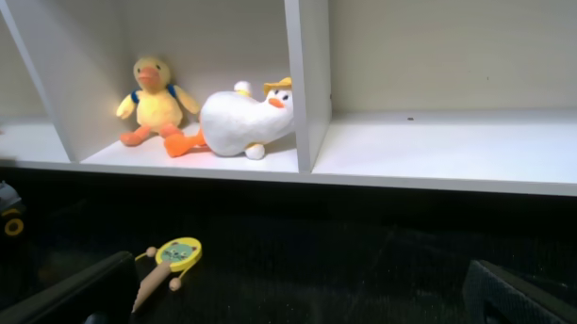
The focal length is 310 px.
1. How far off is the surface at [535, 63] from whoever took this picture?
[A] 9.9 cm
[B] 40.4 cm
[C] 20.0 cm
[B]
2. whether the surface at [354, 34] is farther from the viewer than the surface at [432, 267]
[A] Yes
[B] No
[A]
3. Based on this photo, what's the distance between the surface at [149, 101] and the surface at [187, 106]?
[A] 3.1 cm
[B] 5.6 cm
[B]
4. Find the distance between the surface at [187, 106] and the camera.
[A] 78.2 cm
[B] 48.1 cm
[B]
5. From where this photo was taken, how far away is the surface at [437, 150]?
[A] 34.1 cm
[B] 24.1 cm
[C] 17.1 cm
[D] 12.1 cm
[A]
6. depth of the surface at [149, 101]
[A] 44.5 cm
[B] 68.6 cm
[A]
